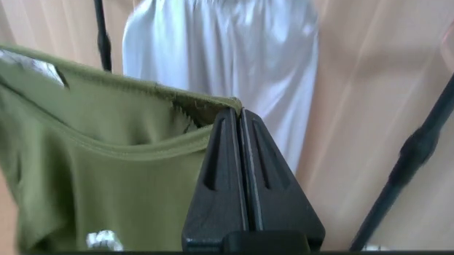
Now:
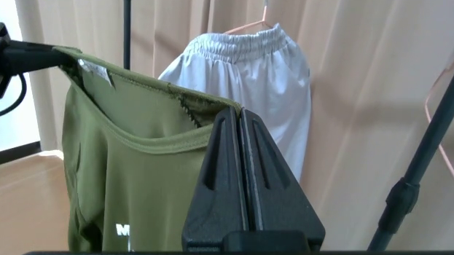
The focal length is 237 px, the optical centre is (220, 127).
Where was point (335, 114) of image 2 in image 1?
[337, 64]
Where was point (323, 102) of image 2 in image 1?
[323, 51]
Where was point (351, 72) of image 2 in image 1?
[357, 13]
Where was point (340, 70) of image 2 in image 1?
[344, 12]
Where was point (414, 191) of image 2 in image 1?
[433, 141]
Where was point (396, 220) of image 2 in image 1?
[409, 172]
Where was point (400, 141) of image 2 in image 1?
[406, 89]
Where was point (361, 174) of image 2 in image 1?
[363, 127]
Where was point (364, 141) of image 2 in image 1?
[368, 92]
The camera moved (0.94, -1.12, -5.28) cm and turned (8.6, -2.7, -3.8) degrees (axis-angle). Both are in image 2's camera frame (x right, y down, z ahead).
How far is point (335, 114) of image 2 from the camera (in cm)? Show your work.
In image 1: (337, 64)
Lens distortion: small
Corrected for the turn = (337, 64) rotated by (-8.6, 2.7, 3.8) degrees = (351, 108)
Shift in x = 351 - 335 = 16 px
Pixels from centre = 351 - 220 = 131 px
Depth = (focal length * move right - pixels from centre * move ahead) / shift = (237 * 0.94 - 131 * (-5.28)) / 16 = (222.78 - (-691.68)) / 16 = 914.46 / 16 = 57.2 cm
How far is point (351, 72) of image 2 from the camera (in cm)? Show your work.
In image 1: (357, 13)
Lens distortion: small
Corrected for the turn = (357, 13) rotated by (-8.6, 2.7, 3.8) degrees = (370, 61)
Shift in x = 370 - 351 = 19 px
Pixels from centre = 370 - 220 = 150 px
Depth = (focal length * move right - pixels from centre * move ahead) / shift = (237 * 0.94 - 150 * (-5.28)) / 19 = (222.78 - (-792)) / 19 = 1014.78 / 19 = 53.4 cm
